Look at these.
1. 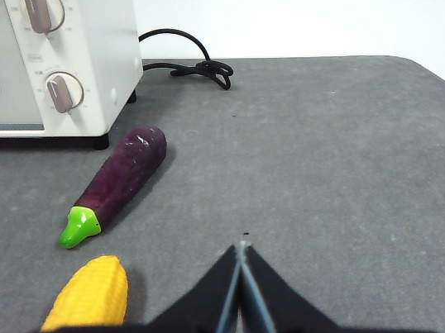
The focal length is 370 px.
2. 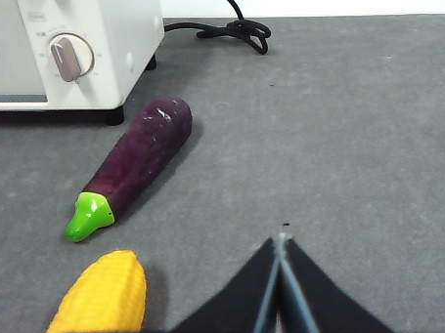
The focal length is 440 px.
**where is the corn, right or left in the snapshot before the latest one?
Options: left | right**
left

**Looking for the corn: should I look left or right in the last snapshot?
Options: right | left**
left

